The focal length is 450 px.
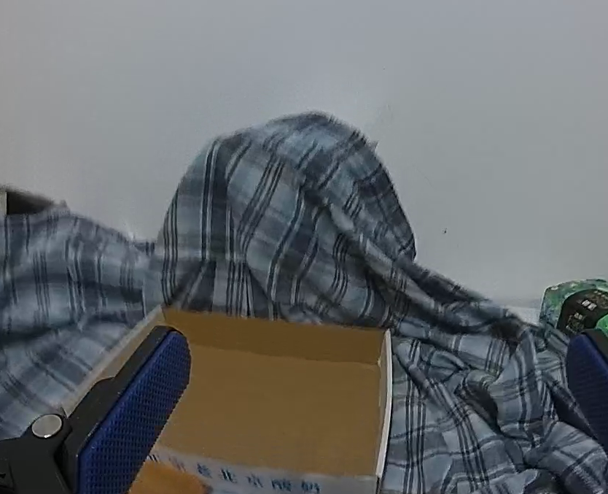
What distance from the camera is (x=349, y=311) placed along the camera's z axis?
0.44 metres

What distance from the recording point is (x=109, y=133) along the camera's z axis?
59.4cm

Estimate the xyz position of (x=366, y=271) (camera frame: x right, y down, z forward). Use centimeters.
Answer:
(6.3, 2.5, 45.3)

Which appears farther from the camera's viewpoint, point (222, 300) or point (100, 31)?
point (100, 31)

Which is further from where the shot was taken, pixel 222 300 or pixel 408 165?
pixel 408 165

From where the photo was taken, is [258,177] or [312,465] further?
[258,177]

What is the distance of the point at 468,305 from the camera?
15.89 inches

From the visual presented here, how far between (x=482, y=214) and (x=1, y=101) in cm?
79.3

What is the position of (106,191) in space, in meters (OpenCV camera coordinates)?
(-0.298, -0.075, 0.624)

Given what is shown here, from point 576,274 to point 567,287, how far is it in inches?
3.37

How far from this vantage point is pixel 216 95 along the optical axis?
0.55 meters

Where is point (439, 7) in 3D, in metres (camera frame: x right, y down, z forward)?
(0.152, -0.279, 0.453)

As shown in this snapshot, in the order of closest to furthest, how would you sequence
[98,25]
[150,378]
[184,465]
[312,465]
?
[150,378] < [184,465] < [312,465] < [98,25]

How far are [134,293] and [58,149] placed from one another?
11.99 inches

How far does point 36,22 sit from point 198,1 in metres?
0.31

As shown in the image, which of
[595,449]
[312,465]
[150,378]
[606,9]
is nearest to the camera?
[150,378]

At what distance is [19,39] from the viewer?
1.919 ft

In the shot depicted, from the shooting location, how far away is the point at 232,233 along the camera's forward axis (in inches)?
17.65

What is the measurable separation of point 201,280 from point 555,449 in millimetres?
355

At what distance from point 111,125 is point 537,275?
2.054ft

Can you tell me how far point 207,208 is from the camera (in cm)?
43.0

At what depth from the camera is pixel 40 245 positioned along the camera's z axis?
486 mm

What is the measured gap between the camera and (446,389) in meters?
0.36
